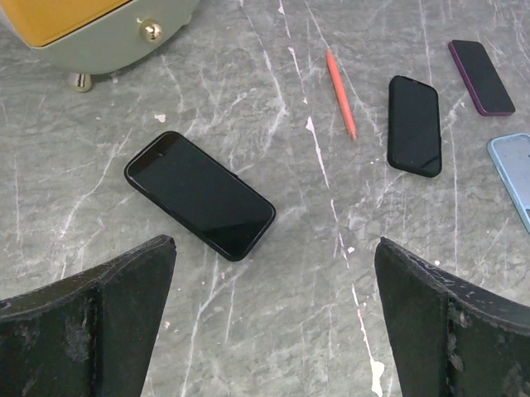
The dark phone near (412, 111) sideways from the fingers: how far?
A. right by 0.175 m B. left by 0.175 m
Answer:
A
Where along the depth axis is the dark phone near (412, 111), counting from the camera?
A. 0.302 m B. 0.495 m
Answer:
B
